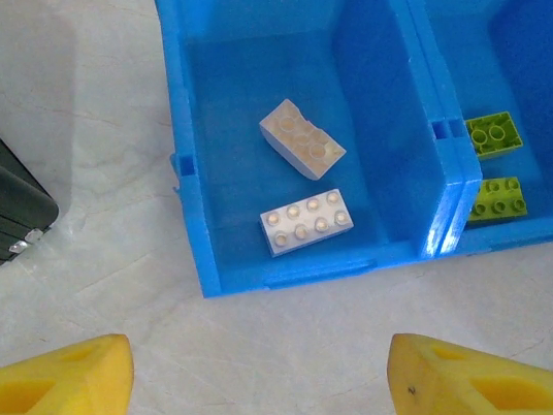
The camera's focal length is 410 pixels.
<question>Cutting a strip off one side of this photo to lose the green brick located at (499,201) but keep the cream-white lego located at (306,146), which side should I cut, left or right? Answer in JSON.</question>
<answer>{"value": "right"}</answer>
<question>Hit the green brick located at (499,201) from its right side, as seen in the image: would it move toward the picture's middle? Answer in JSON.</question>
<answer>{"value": "yes"}</answer>
